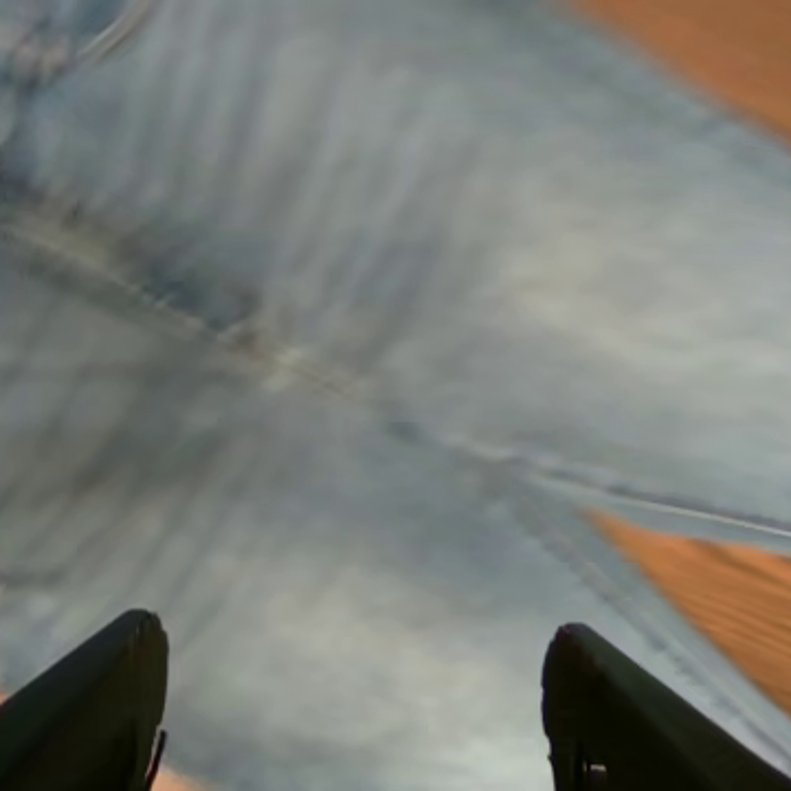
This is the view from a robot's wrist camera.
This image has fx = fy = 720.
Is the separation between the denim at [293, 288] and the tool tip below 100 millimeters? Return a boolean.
false
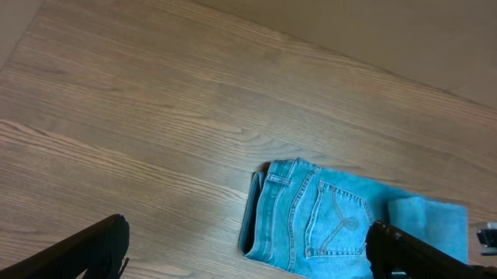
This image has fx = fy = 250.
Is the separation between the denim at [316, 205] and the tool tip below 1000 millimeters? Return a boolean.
true
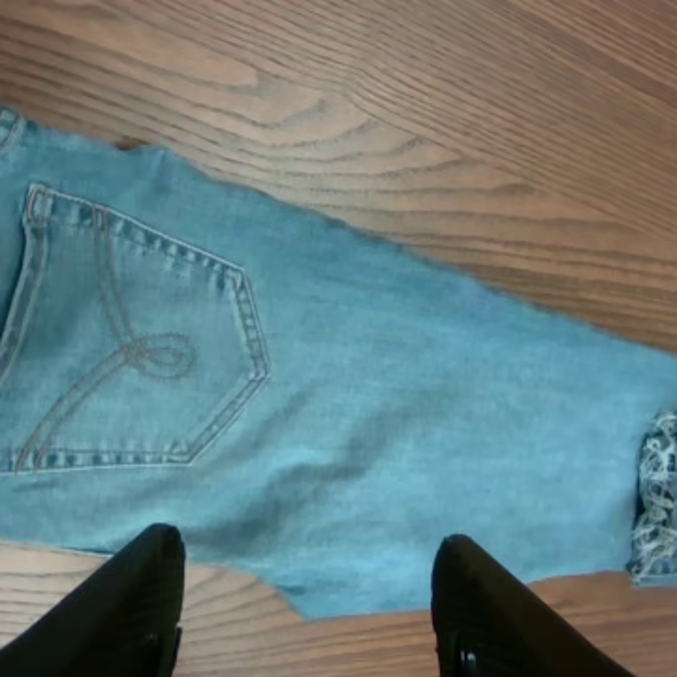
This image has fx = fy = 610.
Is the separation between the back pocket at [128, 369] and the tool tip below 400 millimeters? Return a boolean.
true
